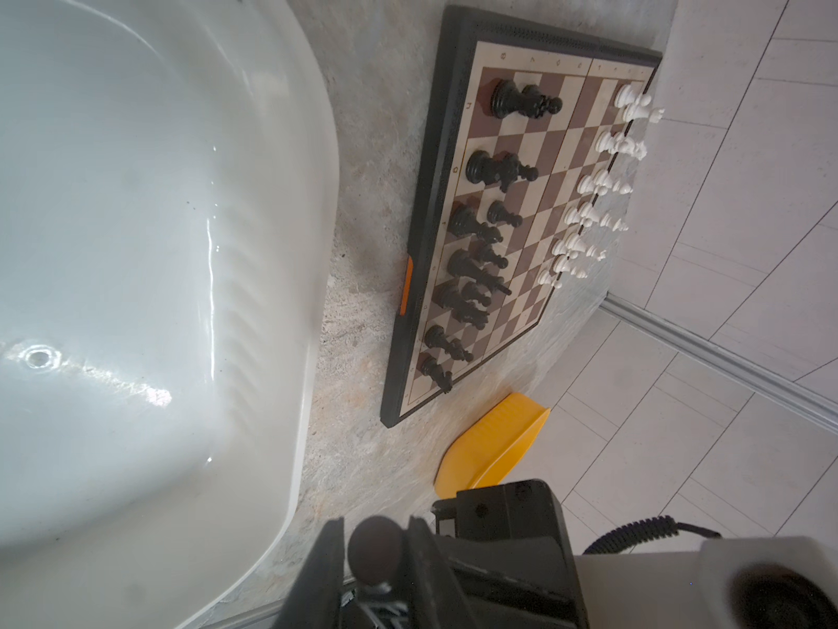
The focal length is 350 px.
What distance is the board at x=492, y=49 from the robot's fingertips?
approx. 0.220 metres
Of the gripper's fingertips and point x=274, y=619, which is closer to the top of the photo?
the gripper's fingertips
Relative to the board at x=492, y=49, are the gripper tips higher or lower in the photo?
lower
